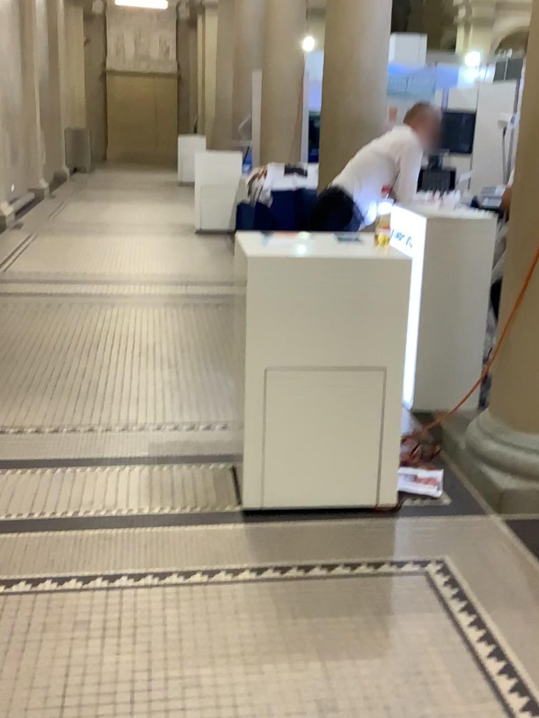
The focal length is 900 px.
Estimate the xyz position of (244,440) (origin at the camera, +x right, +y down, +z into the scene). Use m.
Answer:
(-0.09, 0.30, 3.31)

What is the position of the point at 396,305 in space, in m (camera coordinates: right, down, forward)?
(0.46, -0.19, 3.23)

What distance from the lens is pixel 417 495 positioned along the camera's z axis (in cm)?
378

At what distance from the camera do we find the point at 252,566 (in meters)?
3.02

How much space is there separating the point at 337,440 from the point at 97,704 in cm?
141

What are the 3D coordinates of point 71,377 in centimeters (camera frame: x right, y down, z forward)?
(-109, 10, 499)

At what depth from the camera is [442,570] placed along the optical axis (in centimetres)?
302

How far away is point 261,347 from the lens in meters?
3.21

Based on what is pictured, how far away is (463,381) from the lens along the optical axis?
4.57 m

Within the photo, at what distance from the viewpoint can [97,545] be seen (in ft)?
10.3

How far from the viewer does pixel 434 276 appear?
4511mm

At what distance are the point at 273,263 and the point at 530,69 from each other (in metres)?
1.19

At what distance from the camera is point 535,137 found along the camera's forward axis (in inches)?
130

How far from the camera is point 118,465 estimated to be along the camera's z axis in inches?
150

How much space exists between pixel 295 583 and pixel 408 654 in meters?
0.51
